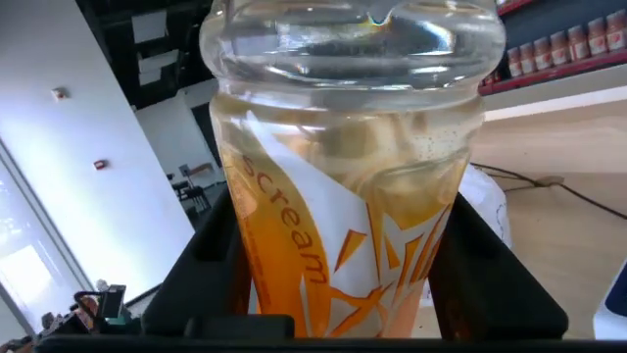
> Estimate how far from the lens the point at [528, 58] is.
The depth is 1.86 meters.
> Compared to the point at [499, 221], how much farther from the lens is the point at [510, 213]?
Estimated 0.14 meters.
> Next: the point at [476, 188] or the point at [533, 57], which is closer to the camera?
The point at [476, 188], it seems.
